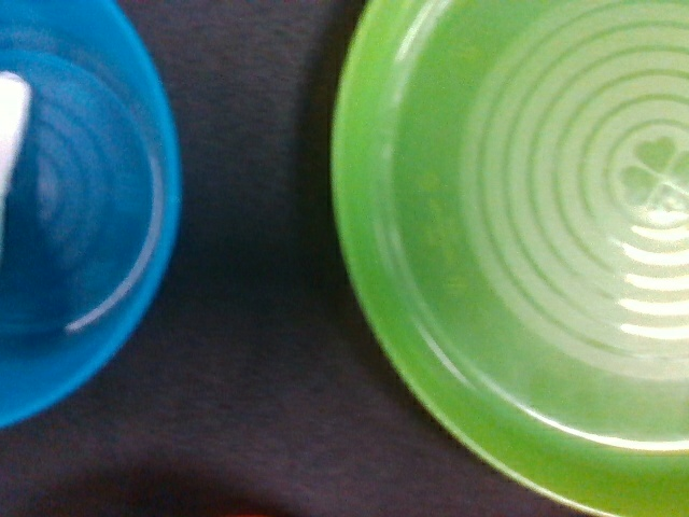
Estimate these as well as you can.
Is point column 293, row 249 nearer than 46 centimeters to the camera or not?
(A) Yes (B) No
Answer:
A
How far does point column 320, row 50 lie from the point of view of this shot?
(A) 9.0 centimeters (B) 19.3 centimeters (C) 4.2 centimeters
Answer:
B
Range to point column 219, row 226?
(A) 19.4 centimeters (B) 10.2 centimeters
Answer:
A
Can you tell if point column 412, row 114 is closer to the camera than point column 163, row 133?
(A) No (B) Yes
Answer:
A
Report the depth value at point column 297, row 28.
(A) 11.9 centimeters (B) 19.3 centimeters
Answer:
B
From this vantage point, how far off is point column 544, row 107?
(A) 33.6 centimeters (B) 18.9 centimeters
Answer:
B
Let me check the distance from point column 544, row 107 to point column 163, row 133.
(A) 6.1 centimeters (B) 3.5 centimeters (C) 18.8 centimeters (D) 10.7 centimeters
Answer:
D
